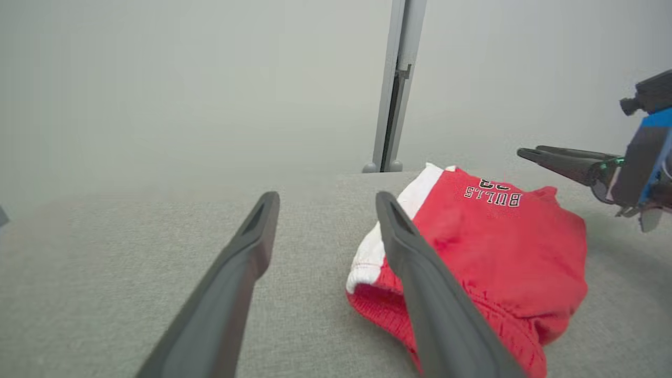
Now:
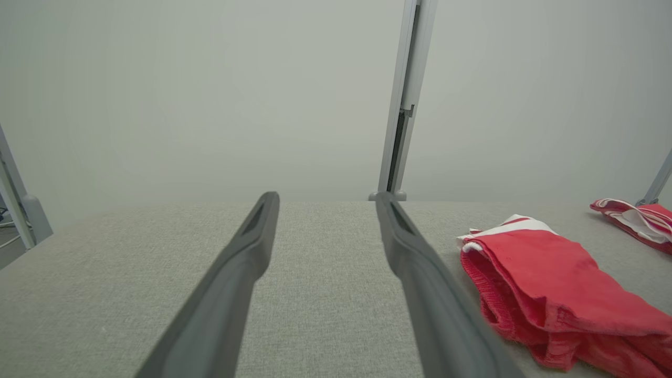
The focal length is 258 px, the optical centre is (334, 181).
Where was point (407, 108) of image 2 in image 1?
[403, 68]
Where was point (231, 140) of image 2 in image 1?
[206, 111]
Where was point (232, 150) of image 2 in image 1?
[207, 122]
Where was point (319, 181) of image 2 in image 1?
[309, 154]
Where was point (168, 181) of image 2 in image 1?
[137, 162]
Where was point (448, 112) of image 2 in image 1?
[448, 71]
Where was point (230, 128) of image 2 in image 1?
[203, 97]
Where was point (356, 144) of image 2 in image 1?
[348, 111]
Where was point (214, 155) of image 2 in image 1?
[188, 129]
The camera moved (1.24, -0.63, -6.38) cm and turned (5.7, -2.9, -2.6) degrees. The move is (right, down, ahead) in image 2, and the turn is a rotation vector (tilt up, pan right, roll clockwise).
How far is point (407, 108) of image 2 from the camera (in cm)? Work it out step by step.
Match in image 1: (403, 68)
Lens distortion: small
With the camera's turn undone = (403, 68) rotated by (-5.7, 2.9, 2.6) degrees = (419, 99)
Disparity in x = 419 − 407 = 12 px
Pixels from centre = 419 − 334 = 85 px
Depth = (focal length × move right − pixels from centre × move ahead) / disparity = (258 × 1.24 − 85 × (-6.38)) / 12 = (319.92 − (-542.3)) / 12 = 862.22 / 12 = 71.9 cm
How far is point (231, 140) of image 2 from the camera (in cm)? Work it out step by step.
Match in image 1: (206, 111)
Lens distortion: small
With the camera's turn undone = (206, 111) rotated by (-5.7, 2.9, 2.6) degrees = (227, 134)
Disparity in y = 134 − 140 = -6 px, too small to triangulate
Depth ≈ 69.5 cm
